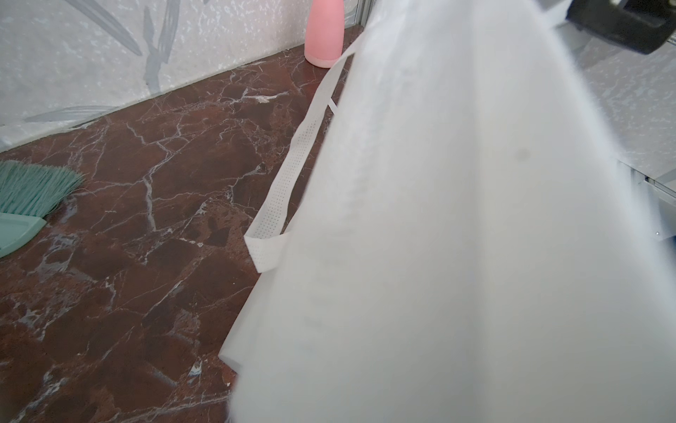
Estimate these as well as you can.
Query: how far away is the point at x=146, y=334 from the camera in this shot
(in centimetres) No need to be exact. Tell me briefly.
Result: I'd say 23 cm.
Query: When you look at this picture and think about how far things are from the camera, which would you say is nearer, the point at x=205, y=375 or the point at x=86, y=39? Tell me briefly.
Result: Closer: the point at x=205, y=375
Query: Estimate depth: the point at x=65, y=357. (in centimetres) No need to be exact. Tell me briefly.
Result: The depth is 21 cm.
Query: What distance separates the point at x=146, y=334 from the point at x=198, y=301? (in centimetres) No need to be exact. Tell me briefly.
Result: It comes to 5 cm.
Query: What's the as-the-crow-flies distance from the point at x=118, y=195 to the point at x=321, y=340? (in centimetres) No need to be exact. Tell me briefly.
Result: Close to 31 cm.
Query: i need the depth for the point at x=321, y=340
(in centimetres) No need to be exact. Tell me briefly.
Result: 15 cm, roughly.
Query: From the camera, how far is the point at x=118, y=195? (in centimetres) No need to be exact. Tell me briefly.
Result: 29 cm or so.
